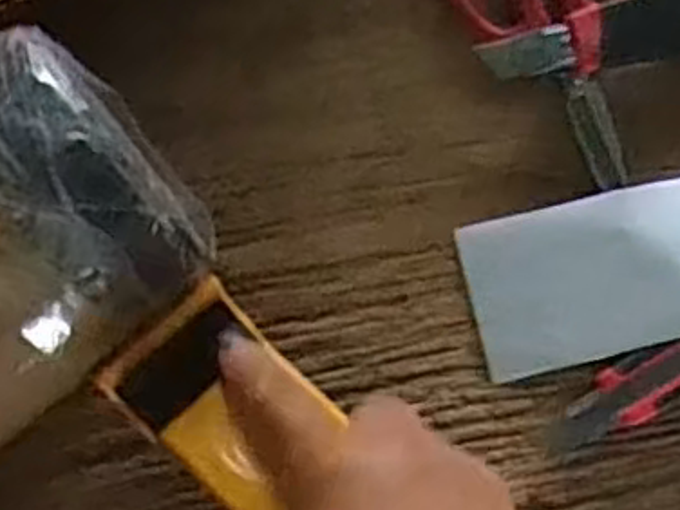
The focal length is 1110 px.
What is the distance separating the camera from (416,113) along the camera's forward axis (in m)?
0.535

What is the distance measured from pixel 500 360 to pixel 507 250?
0.053m

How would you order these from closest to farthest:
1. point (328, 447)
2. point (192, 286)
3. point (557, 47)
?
point (328, 447) → point (192, 286) → point (557, 47)

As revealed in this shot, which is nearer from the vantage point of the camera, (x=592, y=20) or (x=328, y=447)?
(x=328, y=447)

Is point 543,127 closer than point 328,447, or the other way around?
point 328,447

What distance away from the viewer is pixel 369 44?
1.757 feet

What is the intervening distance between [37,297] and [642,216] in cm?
27.5

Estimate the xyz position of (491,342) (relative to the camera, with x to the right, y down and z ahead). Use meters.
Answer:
(0.071, 0.042, 0.522)

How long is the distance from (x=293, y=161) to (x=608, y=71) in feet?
0.510

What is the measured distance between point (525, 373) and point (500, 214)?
0.252 feet

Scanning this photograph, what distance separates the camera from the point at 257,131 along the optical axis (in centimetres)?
52.8

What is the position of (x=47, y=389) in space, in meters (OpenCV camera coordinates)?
(-0.114, 0.053, 0.451)

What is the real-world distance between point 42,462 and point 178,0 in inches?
8.61

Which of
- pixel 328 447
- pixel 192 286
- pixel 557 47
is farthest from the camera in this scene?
pixel 557 47

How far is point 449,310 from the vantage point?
0.524 m

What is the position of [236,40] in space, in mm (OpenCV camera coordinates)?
(-48, -99, 527)

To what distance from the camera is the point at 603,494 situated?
517 mm

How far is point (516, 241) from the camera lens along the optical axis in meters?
0.523

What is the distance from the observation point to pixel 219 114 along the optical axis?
524 mm

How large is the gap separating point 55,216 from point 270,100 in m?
0.154

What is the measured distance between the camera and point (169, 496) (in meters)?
0.522

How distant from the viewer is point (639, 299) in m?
0.513

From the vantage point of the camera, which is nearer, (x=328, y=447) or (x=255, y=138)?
(x=328, y=447)
